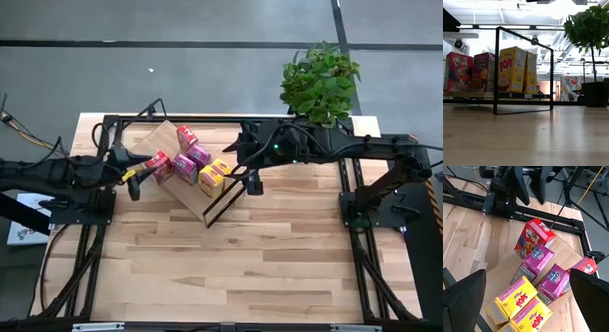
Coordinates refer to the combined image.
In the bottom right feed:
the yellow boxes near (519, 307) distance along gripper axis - 9.5 cm
